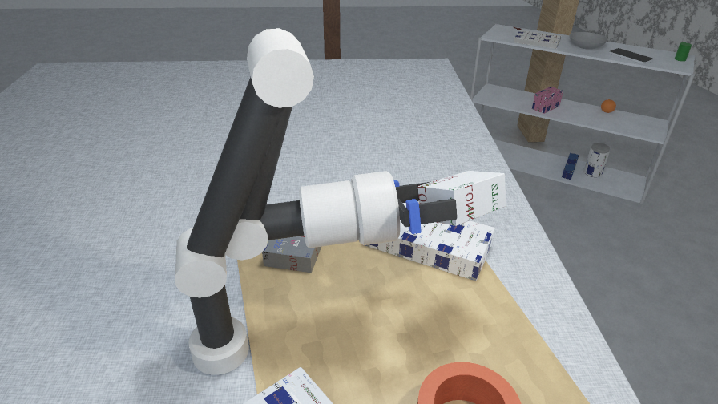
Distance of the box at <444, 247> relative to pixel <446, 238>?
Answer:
Just about 0.022 meters.
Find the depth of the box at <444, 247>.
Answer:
About 0.778 meters from the camera.
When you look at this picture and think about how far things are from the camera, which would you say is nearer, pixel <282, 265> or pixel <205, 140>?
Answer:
Pixel <282, 265> is closest.
